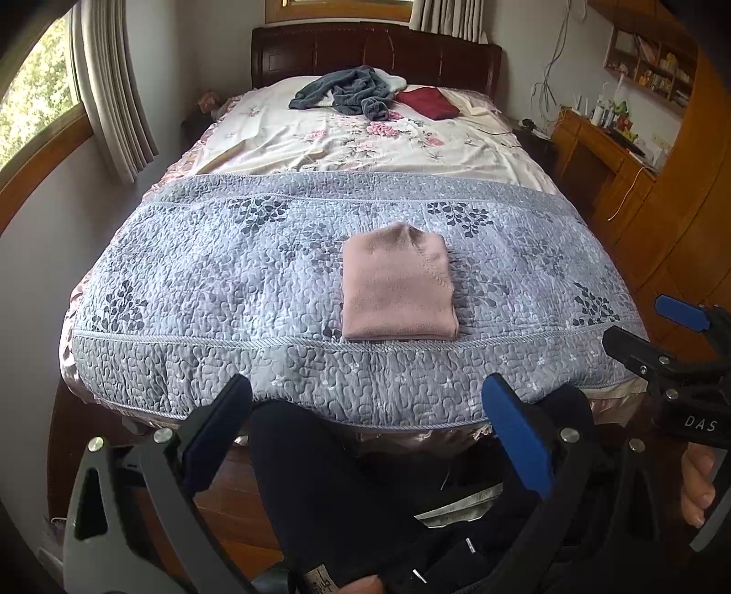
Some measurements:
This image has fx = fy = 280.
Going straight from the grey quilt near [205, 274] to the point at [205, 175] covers 50.0 cm.
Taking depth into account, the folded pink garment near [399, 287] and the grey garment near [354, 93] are 129.9 cm apart.
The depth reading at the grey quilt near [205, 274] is 57.4 cm.
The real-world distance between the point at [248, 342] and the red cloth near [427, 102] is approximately 159.0 cm.
